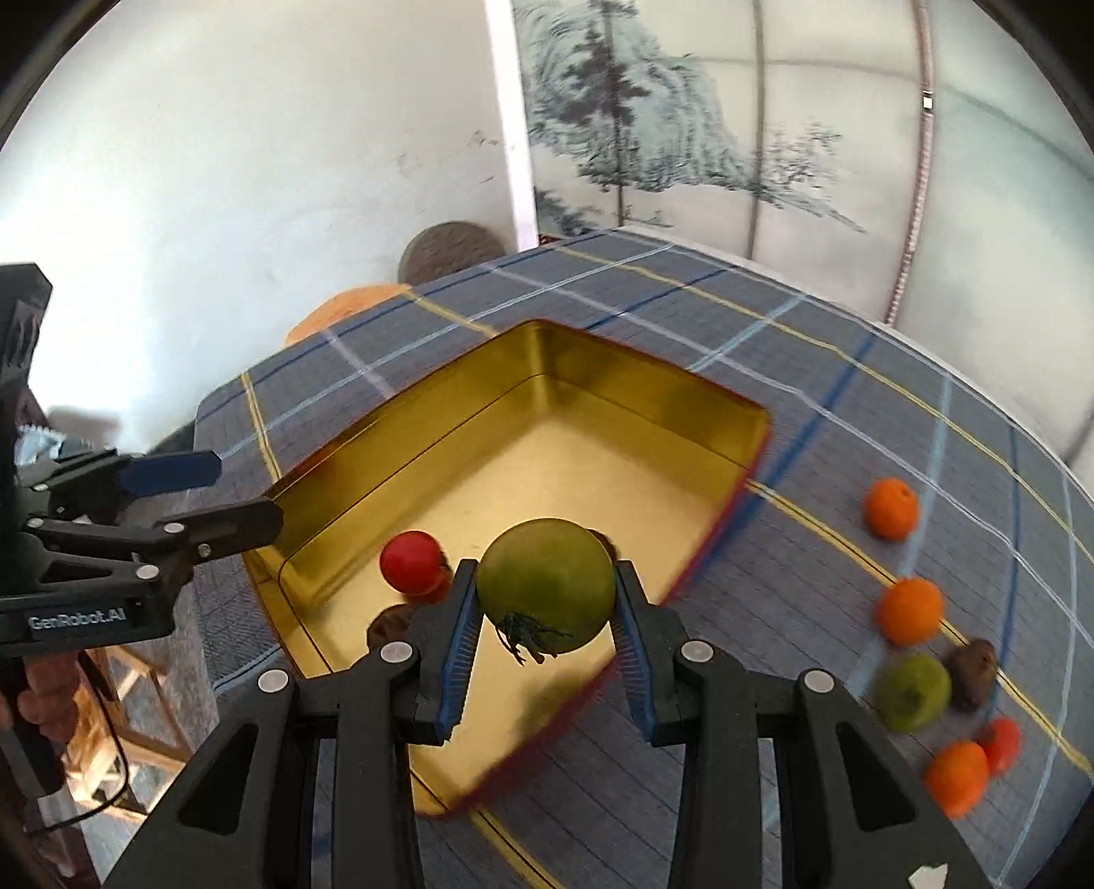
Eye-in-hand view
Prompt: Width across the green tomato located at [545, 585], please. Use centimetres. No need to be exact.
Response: 4 centimetres

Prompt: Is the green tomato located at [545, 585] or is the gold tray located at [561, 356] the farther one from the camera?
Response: the gold tray

